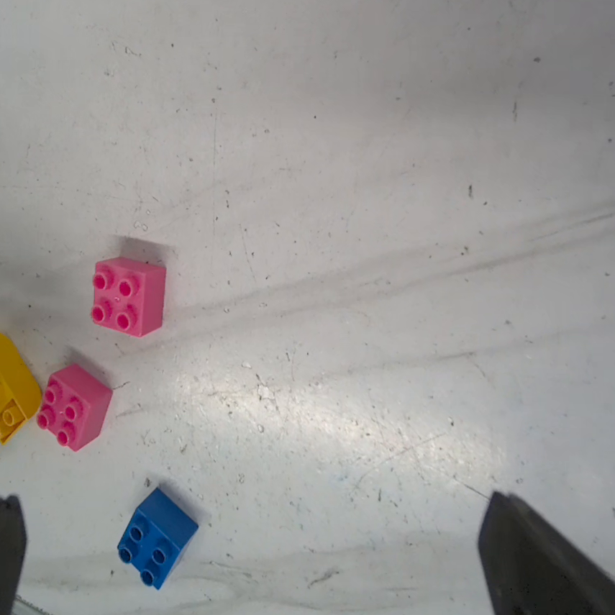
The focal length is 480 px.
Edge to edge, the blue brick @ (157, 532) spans 31 millimeters.
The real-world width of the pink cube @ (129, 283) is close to 36 millimeters.
